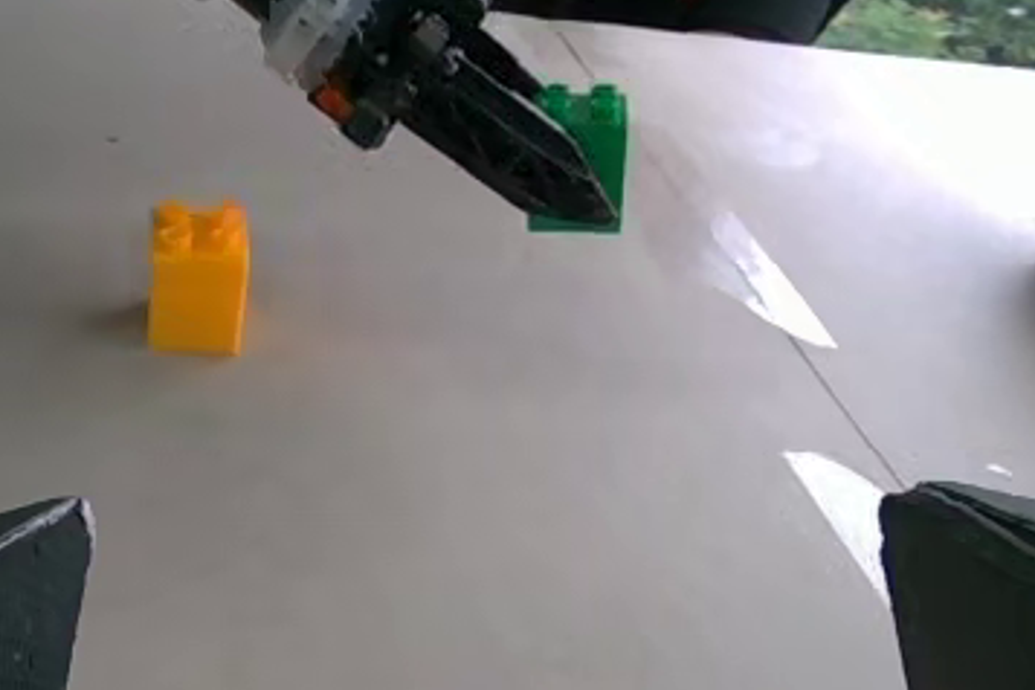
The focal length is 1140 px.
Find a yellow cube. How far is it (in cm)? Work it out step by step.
Location: (198, 244)
Edge pixels: (197, 351), (201, 209)
Size in the image = √((201 − 197)² + (351 − 209)²) = 142 px
Real size ≈ 4.8 cm
Depth = focal length × real size / size in the image = 1140 × 4.8 / 142 = 38.5 cm
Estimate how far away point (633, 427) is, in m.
0.398
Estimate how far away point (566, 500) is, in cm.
36.2
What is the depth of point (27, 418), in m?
0.351
